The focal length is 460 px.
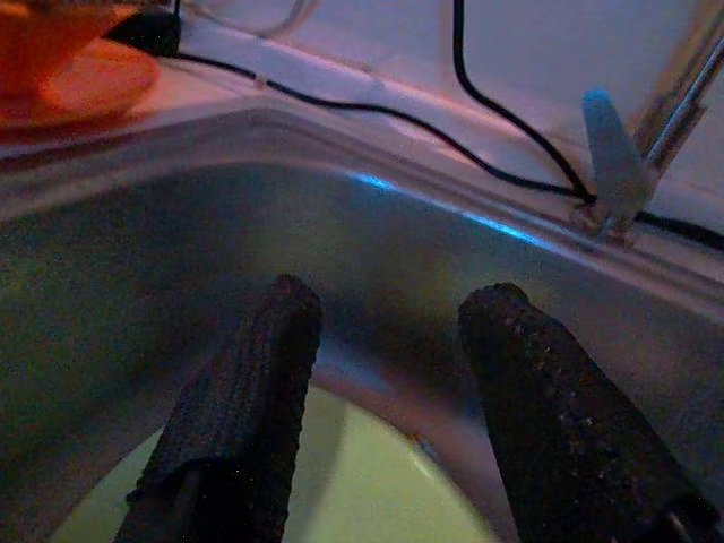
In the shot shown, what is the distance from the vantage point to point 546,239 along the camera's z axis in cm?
27.7

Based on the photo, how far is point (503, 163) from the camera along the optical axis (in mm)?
340

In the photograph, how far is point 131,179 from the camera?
225mm

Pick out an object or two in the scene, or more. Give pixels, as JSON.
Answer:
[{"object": "green plate", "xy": [339, 488]}]

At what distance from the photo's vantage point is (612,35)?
29.2 centimetres

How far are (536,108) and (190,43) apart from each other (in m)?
0.307

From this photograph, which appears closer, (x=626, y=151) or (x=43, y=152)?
(x=43, y=152)

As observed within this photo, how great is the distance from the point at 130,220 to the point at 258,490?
0.201 metres

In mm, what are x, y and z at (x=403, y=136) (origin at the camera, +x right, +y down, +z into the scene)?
(34, -104, 362)

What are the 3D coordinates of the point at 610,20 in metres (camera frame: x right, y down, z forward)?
(0.161, -0.158, 0.289)

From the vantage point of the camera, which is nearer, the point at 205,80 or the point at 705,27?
the point at 705,27

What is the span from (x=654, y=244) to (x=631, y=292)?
0.061 meters

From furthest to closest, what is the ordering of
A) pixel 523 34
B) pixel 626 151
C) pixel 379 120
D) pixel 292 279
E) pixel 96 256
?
pixel 379 120
pixel 523 34
pixel 626 151
pixel 96 256
pixel 292 279

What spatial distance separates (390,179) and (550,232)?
10.6 cm

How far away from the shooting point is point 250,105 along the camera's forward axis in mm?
350

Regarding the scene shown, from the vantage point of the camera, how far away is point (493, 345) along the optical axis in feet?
0.278

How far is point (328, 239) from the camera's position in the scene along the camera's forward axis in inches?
12.00

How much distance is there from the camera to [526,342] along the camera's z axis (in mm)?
76
